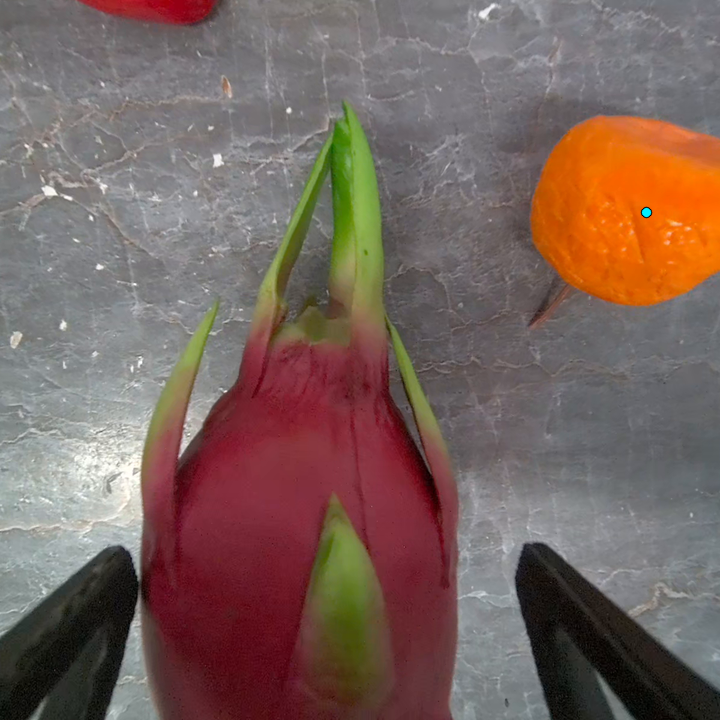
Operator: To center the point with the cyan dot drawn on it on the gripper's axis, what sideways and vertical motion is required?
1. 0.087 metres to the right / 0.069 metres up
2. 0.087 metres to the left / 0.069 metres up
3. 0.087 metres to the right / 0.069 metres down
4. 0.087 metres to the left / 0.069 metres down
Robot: 1. 0.087 metres to the right / 0.069 metres up
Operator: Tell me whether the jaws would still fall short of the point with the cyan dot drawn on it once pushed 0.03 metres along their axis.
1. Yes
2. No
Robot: 1. Yes
